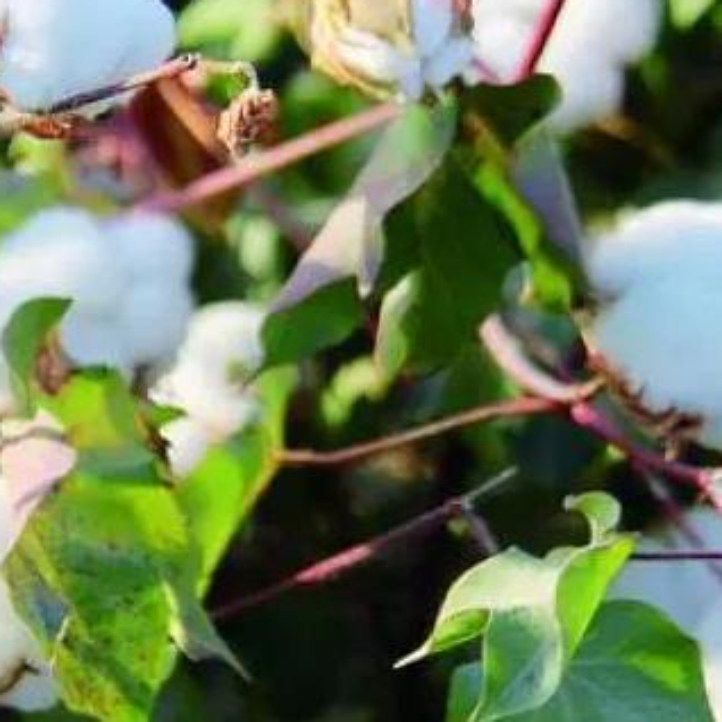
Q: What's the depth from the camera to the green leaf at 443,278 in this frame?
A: Roughly 109.0 cm.
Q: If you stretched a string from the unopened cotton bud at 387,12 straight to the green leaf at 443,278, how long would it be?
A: Roughly 9.7 cm.
